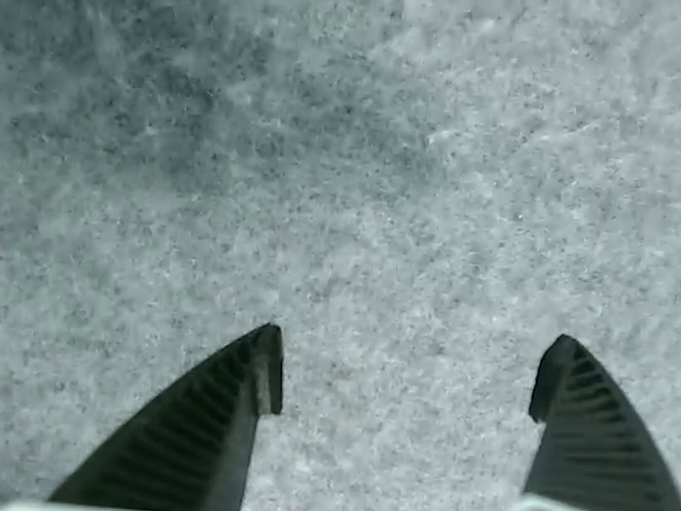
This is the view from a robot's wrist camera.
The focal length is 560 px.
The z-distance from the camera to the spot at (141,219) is 16.4 cm.
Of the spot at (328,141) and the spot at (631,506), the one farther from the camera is the spot at (328,141).
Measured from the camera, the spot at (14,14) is 15.1 cm away.
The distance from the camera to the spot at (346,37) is 16.0 cm.
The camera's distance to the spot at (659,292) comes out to 18.3 cm.
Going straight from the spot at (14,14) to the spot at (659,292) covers 20.8 cm.
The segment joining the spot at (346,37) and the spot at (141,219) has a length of 7.9 cm.
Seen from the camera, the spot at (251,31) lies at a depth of 15.7 cm.
